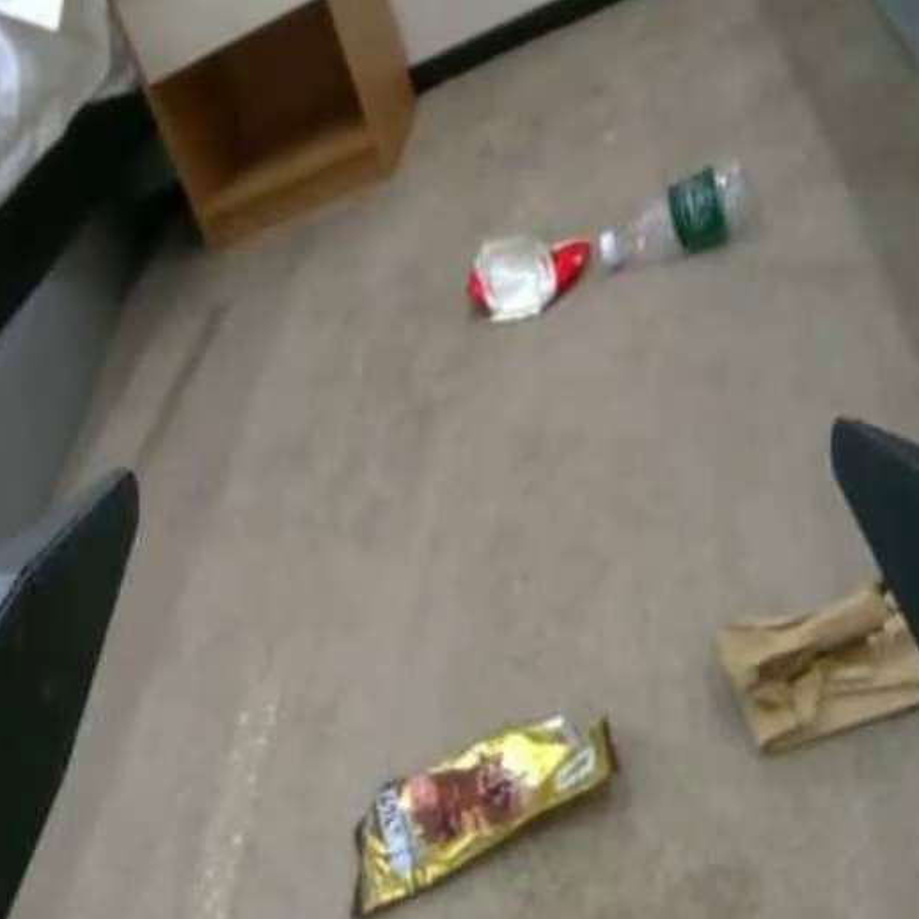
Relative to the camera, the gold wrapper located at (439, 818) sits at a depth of 64.6 cm.
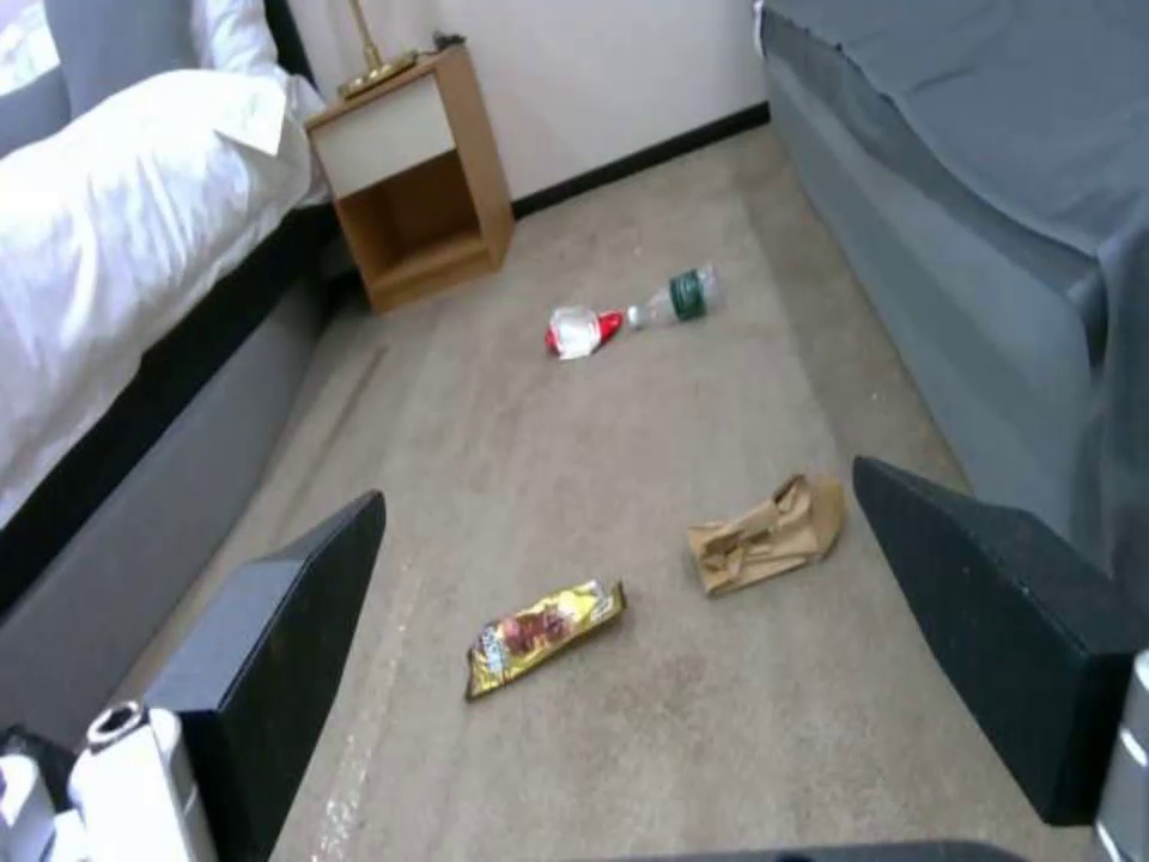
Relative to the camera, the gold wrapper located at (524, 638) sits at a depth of 71.9 cm.
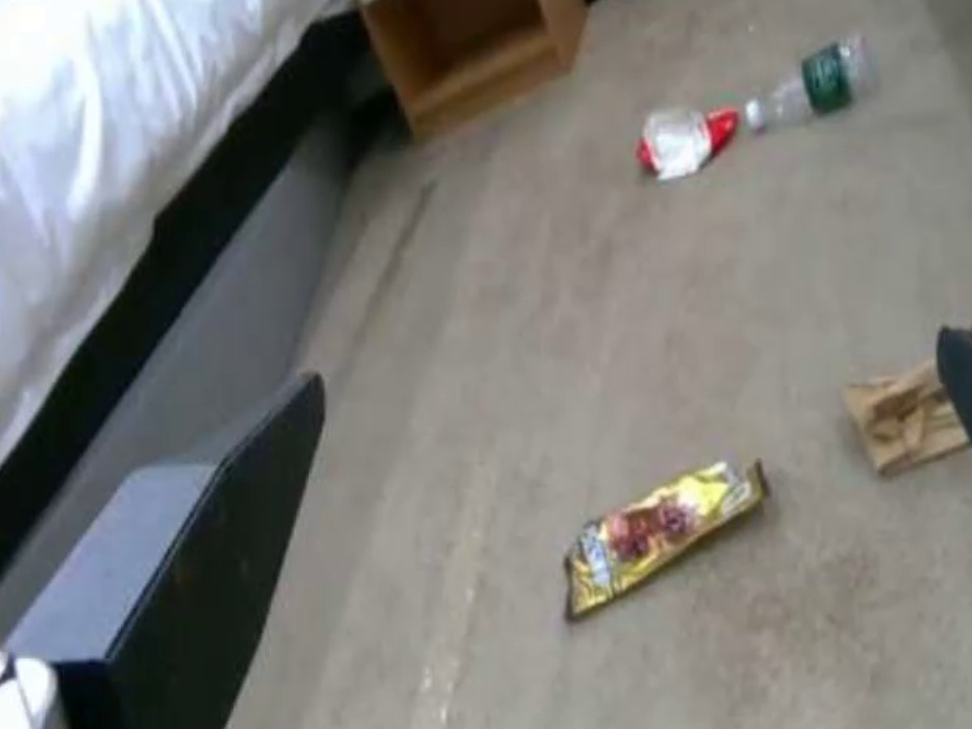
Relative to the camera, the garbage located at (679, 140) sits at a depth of 119.3 cm.
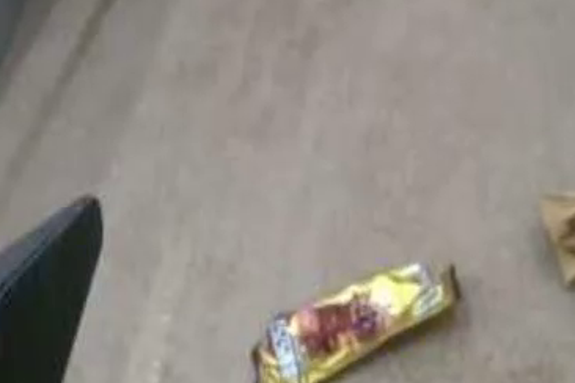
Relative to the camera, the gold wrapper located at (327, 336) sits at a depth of 72.8 cm.
